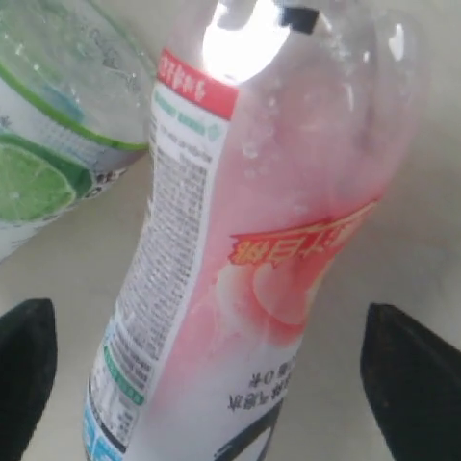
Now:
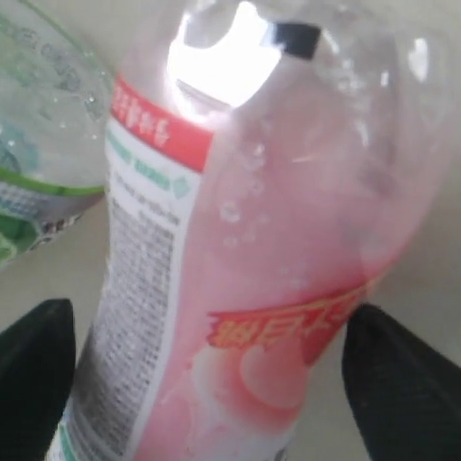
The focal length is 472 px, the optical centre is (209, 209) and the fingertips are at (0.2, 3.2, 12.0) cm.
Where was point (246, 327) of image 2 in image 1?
[259, 246]
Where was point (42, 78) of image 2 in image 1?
[94, 56]
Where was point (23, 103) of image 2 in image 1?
[83, 75]
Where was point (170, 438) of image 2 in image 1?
[197, 344]
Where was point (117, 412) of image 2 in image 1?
[155, 324]
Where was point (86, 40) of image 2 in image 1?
[130, 27]
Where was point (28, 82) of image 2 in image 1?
[84, 59]
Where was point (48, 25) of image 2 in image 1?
[97, 13]
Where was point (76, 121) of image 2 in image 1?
[122, 92]
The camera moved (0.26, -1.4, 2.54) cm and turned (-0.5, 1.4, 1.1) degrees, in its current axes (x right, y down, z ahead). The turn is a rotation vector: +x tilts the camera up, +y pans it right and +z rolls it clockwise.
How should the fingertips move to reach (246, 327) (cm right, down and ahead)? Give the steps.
In image 1: (259, 246)
Lens distortion: small
Corrected for the turn = (259, 246) rotated by (0.5, -1.4, -1.1) degrees = (248, 241)
Shift in y = 241 - 327 = -86 px
Pixels from centre = 241 - 209 = 32 px
Depth = (focal length * move down - pixels from centre * move ahead) / shift = (472 * (-1.4) - 32 * 2.54) / (-86) = (-660.8 - 81.28) / (-86) = -742.08 / (-86) = 8.6 cm
Right of the camera = (x - centre x) * depth / focal length = (246 - 209) * 8.6 / 472 = 0.7 cm
Down from the camera = (y - centre y) * depth / focal length = (327 - 209) * 8.6 / 472 = 2.1 cm
Offset = (right, down, depth) - fingertips = (0.7, 2.1, 8.6) - (0.2, 3.2, 12.0) = (0.5, -1.1, -3.4) cm
Between the fingers? no
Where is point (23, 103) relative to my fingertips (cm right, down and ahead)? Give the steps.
In image 1: (83, 75)
Lens distortion: small
Corrected for the turn = (83, 75) rotated by (0.5, -1.4, -1.1) degrees = (68, 72)
Shift in x = 68 - 23 = 45 px
Pixels from centre = 68 - 209 = -141 px
Depth = (focal length * move right - pixels from centre * move ahead) / shift = (472 * 0.26 - (-141) * 2.54) / 45 = (122.72 - (-358.14)) / 45 = 480.86 / 45 = 10.7 cm
Right of the camera = (x - centre x) * depth / focal length = (23 - 209) * 10.7 / 472 = -4.2 cm
Down from the camera = (y - centre y) * depth / focal length = (103 - 209) * 10.7 / 472 = -2.4 cm
Offset = (right, down, depth) - fingertips = (-4.2, -2.4, 10.7) - (0.2, 3.2, 12.0) = (-4.4, -5.6, -1.3) cm
Between the fingers? no
